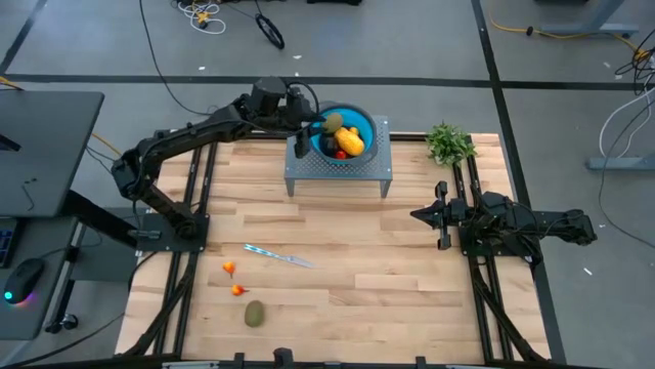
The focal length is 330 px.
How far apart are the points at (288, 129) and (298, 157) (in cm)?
7.2
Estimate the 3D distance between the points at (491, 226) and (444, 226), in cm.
15.7
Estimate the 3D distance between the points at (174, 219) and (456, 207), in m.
0.742
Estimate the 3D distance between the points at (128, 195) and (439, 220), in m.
0.729
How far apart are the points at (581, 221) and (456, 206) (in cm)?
35.2
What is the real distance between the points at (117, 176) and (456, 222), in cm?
77.6
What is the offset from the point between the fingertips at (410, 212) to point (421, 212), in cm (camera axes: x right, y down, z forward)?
2.8, 0.0, 0.2
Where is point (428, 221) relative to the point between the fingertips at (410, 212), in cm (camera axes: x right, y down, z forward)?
4.8, 2.5, 0.4
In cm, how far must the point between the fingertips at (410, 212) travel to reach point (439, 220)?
7.7
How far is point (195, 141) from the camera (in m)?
0.700
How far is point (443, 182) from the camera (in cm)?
87.8
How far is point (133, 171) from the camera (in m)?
0.688
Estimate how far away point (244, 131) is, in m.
0.732
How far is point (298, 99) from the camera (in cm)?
76.3
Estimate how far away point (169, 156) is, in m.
0.688
